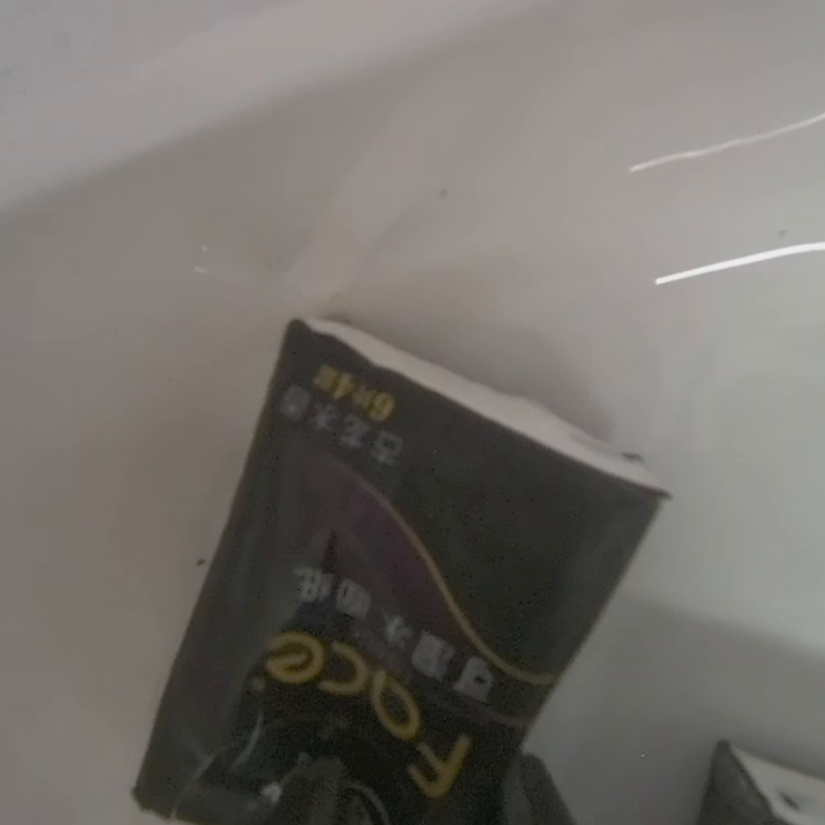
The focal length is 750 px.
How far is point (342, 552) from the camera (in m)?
0.090
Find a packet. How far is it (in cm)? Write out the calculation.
Position in the image: (433, 531)
Edge pixels: (213, 559), (537, 712)
Apparent size = sqrt((537 - 213)^2 + (712 - 559)^2) = 358 px
Physical size: about 4.2 cm
Distance = focal length * physical size / apparent size = 750 * 4.2 / 358 = 8.8 cm
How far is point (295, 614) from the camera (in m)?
0.091
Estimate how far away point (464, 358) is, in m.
0.104
